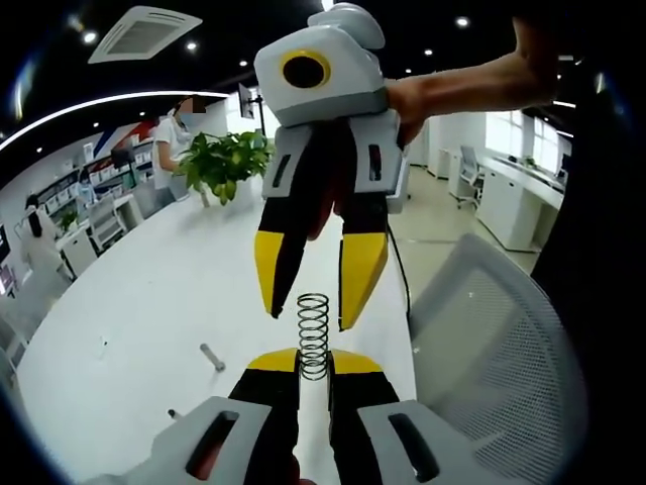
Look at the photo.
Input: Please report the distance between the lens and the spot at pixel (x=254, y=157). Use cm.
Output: approximately 66.3 cm
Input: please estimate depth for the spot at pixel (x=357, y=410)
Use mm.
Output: approximately 53 mm
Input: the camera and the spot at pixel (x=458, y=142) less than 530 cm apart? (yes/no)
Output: yes
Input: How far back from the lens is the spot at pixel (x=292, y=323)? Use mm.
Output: approximately 326 mm
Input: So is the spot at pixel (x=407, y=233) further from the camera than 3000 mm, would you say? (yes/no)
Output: no
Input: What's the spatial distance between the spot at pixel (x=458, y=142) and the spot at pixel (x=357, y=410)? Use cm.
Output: approximately 502.0 cm
